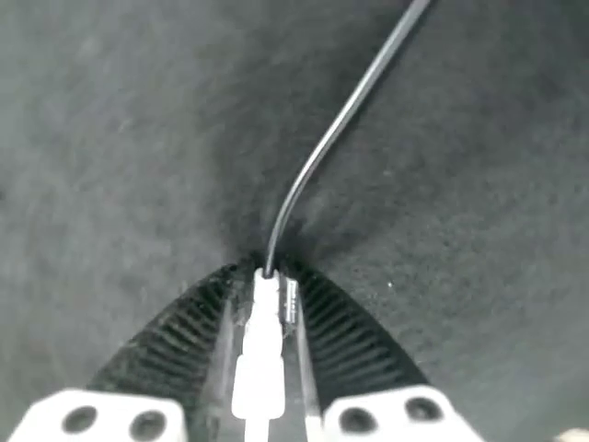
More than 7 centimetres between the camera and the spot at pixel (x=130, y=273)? Yes
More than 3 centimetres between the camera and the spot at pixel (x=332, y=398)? Yes
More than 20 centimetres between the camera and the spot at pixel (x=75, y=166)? No
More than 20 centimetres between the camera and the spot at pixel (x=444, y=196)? No
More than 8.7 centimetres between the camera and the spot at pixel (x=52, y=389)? Yes
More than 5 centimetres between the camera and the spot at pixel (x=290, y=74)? Yes
